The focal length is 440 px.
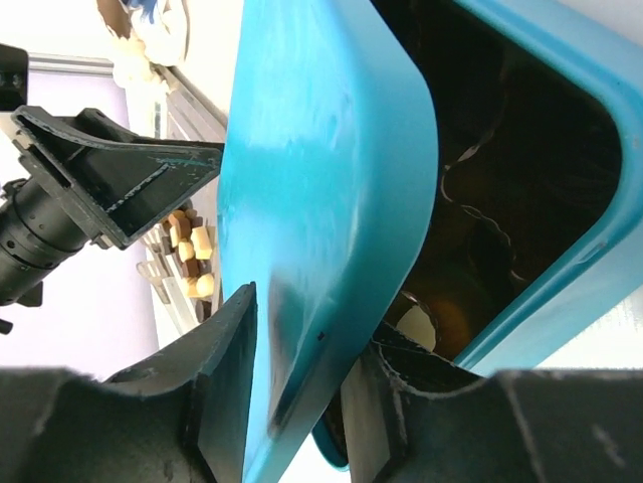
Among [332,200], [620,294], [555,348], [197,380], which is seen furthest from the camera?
[555,348]

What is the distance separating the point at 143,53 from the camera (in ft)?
1.922

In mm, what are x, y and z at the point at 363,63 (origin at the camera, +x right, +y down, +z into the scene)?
(8, -35, 87)

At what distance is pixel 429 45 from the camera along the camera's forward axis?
175mm

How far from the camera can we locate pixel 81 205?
26.3 cm

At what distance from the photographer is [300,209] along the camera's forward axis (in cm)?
11.1

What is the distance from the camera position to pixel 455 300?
7.19 inches

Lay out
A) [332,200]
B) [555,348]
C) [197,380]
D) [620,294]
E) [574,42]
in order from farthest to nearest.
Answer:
1. [555,348]
2. [620,294]
3. [574,42]
4. [332,200]
5. [197,380]

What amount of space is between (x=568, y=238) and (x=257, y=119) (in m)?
0.120

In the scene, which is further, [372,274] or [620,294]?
[620,294]

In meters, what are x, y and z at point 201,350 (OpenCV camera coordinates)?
(-0.025, 0.022, 0.087)

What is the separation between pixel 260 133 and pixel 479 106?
87 millimetres

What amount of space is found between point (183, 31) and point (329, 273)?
0.501 meters

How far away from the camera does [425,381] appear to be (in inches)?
2.82

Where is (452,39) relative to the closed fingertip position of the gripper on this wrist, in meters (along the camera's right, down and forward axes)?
(0.061, -0.097, 0.024)

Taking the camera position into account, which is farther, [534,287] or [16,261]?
[16,261]

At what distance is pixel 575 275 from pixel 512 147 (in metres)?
0.054

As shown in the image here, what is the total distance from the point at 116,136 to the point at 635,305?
320 mm

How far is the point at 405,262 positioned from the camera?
8.4 cm

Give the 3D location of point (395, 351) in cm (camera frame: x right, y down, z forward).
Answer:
(1.5, 2.2, 8.8)

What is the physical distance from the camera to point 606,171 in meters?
0.139

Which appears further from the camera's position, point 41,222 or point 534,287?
point 41,222

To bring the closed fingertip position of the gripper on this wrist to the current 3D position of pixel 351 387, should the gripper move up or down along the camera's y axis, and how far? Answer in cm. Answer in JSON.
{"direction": "down", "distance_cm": 1.8}

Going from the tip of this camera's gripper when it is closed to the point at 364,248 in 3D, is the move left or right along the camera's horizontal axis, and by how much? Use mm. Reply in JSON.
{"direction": "right", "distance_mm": 17}

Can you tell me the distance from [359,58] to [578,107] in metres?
0.089

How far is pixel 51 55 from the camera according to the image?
86.1 centimetres

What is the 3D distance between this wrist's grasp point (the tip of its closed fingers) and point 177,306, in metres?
0.596
